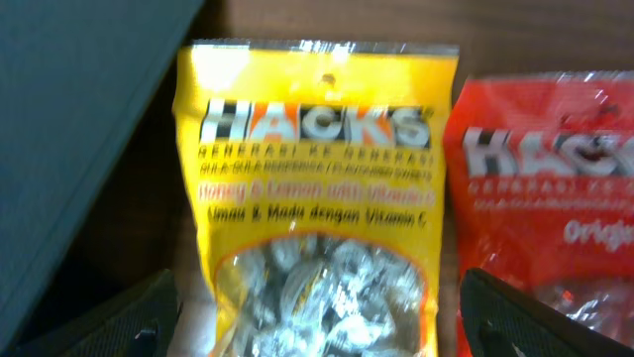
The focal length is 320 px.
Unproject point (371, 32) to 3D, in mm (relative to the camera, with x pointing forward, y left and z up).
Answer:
(148, -27, 67)

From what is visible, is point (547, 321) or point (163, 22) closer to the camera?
point (547, 321)

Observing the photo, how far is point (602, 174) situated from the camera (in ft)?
0.382

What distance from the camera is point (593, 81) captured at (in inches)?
4.70

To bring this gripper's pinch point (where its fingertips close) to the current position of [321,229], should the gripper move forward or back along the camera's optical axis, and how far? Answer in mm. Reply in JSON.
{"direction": "forward", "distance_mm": 20}

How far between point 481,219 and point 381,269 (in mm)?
42

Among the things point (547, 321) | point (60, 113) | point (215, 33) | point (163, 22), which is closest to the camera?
point (547, 321)

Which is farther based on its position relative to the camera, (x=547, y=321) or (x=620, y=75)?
(x=620, y=75)

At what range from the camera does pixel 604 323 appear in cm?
10.9

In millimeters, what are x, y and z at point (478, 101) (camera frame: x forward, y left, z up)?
(123, -63, 29)

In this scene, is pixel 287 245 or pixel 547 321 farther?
pixel 287 245

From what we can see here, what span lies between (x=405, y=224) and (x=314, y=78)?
2.59 inches

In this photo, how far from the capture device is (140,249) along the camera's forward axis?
5.77 inches

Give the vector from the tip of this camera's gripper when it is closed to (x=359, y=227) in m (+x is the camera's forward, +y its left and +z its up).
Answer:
(0.021, -0.016, 0.017)

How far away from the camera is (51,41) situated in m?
0.122

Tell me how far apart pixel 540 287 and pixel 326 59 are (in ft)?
0.372

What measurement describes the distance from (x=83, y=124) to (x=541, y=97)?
0.163m

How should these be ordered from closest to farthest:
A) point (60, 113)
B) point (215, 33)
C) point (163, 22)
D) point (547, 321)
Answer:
point (547, 321) → point (60, 113) → point (163, 22) → point (215, 33)

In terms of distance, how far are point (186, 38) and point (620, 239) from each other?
0.177 meters

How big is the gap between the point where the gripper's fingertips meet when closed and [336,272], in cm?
2.3

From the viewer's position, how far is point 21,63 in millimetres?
115

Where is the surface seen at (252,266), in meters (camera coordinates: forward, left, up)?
(0.113, 0.022, -0.031)

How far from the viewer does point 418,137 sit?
0.125m

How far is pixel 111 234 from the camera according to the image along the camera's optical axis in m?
0.146

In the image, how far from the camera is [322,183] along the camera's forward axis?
11.6cm

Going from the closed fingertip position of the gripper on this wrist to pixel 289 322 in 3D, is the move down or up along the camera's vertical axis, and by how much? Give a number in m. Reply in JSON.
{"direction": "down", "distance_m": 0.018}

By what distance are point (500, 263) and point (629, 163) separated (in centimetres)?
6.0
